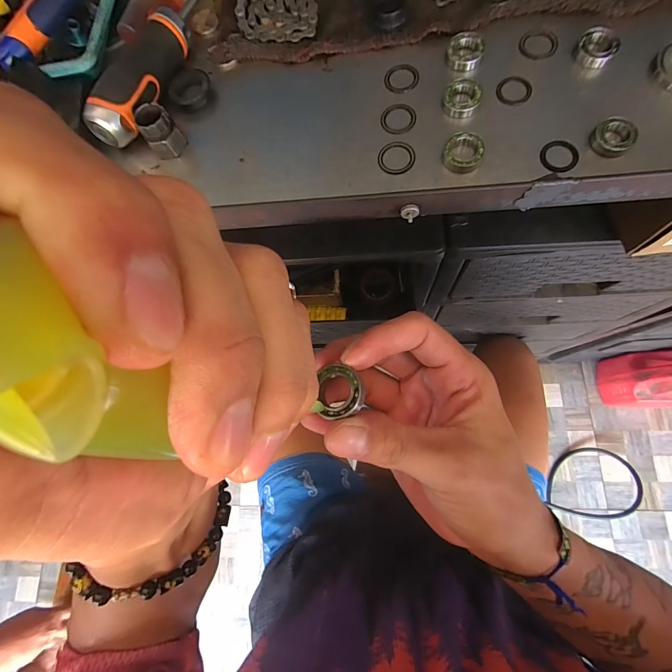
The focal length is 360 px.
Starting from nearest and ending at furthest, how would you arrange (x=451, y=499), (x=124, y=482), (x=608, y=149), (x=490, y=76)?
(x=124, y=482) < (x=451, y=499) < (x=608, y=149) < (x=490, y=76)

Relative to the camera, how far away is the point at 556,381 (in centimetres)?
103.8

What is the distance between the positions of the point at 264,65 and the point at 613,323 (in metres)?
0.685

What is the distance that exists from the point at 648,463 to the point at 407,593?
40.32 inches

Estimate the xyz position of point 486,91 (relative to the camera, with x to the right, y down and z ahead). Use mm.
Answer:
(108, -176, 256)

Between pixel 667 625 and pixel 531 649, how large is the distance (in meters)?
0.091

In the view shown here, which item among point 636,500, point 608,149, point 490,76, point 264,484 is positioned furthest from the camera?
point 636,500

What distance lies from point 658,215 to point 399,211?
0.727 ft

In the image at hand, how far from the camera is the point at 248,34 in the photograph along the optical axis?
28.7cm

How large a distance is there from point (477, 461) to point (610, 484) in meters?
1.098

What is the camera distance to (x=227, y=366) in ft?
0.218

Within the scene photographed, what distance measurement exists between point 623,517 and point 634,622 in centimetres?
94.3

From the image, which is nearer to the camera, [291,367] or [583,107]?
[291,367]

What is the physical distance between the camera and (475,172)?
0.799ft

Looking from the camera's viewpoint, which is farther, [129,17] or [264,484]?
[264,484]

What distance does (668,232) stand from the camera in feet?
0.931

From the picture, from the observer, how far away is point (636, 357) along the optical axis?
0.870m

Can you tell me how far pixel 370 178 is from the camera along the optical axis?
25.2 cm

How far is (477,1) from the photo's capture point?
0.871 ft

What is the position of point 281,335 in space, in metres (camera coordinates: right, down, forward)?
(-0.013, 0.000, 0.086)

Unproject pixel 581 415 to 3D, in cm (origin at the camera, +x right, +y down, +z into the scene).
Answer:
(69.6, 22.5, 101.2)

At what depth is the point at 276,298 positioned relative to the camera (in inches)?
3.44

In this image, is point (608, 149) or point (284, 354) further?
point (608, 149)
